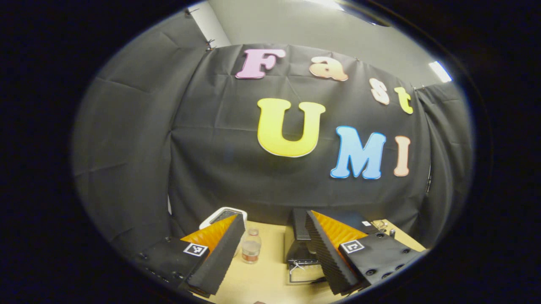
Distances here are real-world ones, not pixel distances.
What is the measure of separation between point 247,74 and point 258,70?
0.253 ft

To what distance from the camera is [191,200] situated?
71.8 cm

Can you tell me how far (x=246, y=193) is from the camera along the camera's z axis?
0.701 metres

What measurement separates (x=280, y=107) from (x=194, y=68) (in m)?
0.711

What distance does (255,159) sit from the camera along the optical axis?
2.224 feet

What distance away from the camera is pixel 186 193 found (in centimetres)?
70.3

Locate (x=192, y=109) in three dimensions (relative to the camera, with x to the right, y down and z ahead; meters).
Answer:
(-0.466, -0.314, 0.669)

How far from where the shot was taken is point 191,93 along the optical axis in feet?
2.160

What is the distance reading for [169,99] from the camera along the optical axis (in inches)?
21.50

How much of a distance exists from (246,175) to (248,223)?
345mm

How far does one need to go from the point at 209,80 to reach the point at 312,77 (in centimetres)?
64.1

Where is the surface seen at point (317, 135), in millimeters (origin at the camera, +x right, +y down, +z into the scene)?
(241, -119, 654)

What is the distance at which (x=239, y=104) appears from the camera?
0.680m

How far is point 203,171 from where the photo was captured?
0.703m

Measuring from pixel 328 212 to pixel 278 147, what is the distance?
443 millimetres

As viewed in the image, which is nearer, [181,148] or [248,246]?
[248,246]

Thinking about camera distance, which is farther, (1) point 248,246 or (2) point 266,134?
(2) point 266,134

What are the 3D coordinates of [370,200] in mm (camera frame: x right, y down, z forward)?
(625, 315, 636)

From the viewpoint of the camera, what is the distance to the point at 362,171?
0.652 meters

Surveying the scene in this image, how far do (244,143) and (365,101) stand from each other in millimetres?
794

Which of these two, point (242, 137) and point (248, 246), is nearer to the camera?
point (248, 246)
